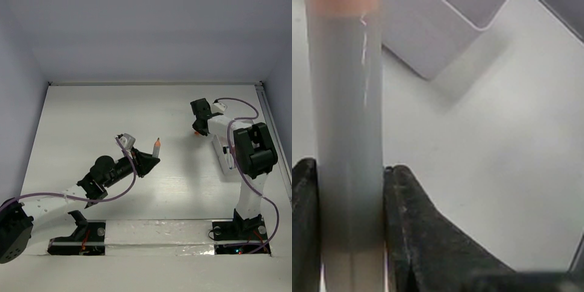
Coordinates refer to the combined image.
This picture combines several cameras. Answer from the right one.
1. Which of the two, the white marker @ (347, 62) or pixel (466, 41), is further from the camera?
Pixel (466, 41)
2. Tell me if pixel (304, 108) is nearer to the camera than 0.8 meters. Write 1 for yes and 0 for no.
1
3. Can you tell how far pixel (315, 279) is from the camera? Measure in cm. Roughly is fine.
8 centimeters
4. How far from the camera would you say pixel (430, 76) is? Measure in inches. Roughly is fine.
19 inches
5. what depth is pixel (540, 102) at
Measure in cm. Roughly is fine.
56 centimeters
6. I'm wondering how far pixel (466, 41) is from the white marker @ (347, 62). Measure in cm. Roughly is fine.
34 centimeters
